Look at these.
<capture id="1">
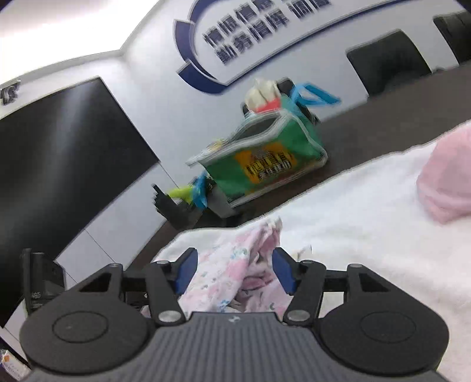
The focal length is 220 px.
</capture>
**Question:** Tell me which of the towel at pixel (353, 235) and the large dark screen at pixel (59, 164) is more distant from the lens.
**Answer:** the large dark screen

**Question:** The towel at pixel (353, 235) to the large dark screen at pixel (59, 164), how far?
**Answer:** approx. 7.2 ft

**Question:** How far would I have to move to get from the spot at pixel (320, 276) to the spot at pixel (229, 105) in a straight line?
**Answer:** approx. 8.3 ft

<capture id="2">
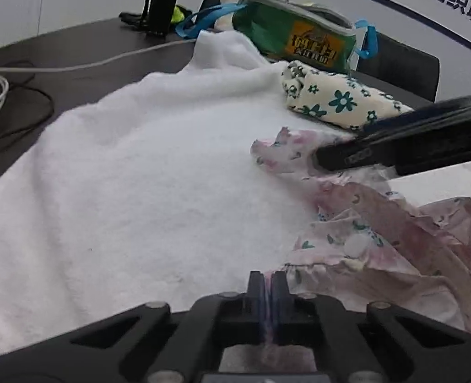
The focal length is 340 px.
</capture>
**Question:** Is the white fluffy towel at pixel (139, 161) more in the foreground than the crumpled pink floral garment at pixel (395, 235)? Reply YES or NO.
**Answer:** NO

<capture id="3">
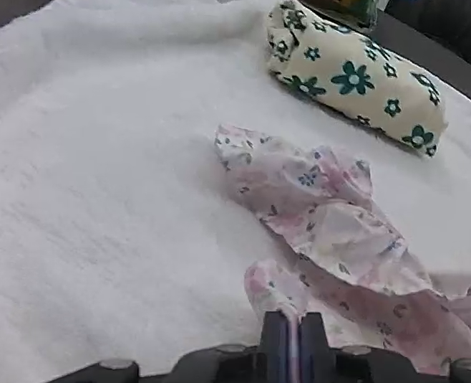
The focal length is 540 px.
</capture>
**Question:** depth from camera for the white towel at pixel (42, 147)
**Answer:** approx. 0.8 ft

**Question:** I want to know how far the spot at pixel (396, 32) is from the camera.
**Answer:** approx. 3.3 ft

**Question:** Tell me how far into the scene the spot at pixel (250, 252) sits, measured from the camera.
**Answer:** approx. 0.9 ft

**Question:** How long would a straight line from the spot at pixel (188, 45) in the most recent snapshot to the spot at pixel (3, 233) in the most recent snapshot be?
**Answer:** approx. 0.9 ft

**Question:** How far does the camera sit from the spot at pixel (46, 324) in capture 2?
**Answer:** approx. 0.4 ft

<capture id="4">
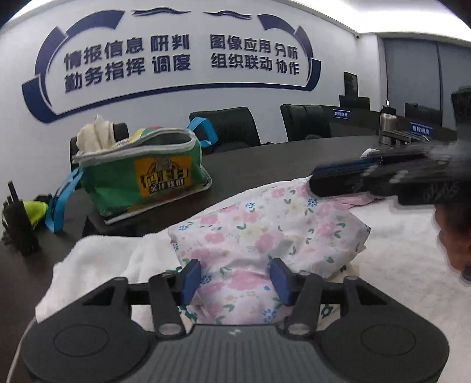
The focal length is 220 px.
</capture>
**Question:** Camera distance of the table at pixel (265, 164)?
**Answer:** approx. 2.3 ft

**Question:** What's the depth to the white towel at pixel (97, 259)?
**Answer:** approx. 0.7 ft

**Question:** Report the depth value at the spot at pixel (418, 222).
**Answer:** approx. 1.1 ft

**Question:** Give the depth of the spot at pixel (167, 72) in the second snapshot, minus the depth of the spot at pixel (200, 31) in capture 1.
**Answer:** -4.7 ft

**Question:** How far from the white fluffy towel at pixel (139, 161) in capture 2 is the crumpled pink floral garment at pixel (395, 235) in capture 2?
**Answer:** approx. 0.6 ft

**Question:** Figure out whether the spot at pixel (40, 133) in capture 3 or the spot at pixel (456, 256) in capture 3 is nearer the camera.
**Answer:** the spot at pixel (40, 133) in capture 3

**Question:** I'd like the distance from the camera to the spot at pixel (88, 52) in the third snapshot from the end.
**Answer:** approx. 1.6 ft

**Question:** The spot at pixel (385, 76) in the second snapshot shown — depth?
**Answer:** approx. 5.4 ft

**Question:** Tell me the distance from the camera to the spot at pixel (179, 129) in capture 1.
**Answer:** approx. 9.0 ft

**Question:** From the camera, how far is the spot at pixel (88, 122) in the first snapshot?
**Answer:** approx. 6.0 ft

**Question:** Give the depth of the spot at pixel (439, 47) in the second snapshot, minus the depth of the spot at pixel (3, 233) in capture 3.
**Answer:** 7.0 ft

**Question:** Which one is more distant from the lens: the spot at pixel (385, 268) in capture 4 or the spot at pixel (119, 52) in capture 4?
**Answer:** the spot at pixel (119, 52) in capture 4

